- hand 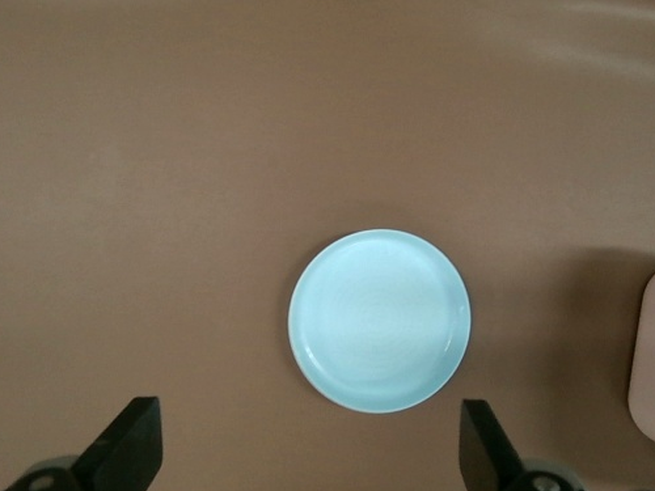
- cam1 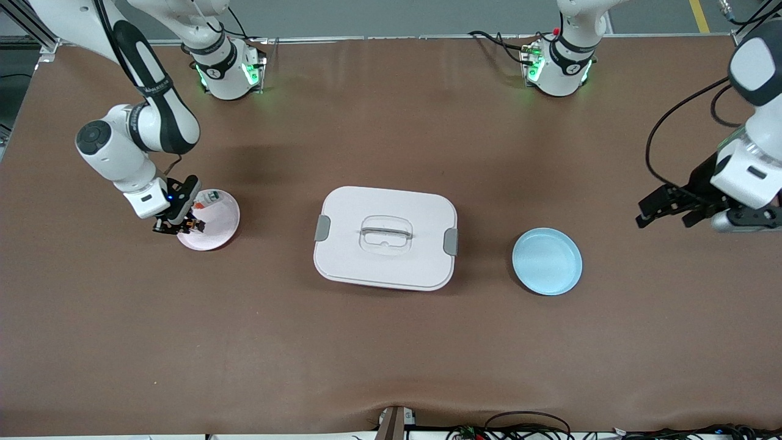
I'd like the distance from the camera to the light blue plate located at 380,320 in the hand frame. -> Roughly 53 cm
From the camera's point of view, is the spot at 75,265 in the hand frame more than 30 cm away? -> Yes
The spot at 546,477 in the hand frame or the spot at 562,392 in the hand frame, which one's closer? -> The spot at 546,477 in the hand frame
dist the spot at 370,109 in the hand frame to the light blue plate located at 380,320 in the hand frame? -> Roughly 22 cm
